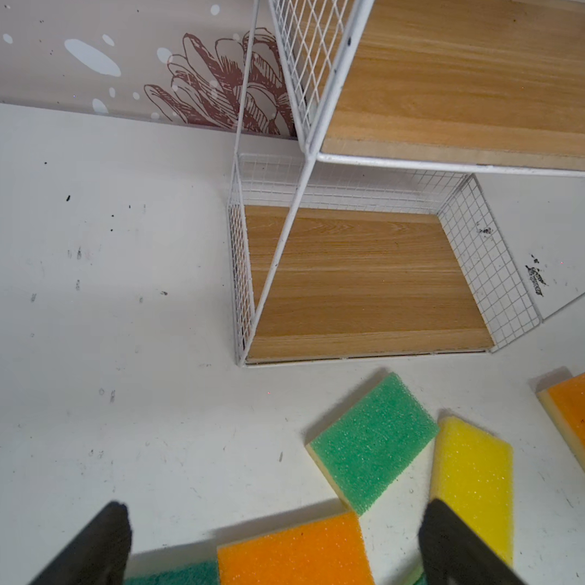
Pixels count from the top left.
Which way, leftward or rightward in the camera's view, must the light green foam sponge located at [374, 440] be slid to knock into the yellow foam sponge located at [473, 485]?
rightward
Held up as a printed transparency and seen from its printed side, which side of the yellow foam sponge located at [473, 485] would the light green foam sponge located at [374, 440] be on, left or right?
left
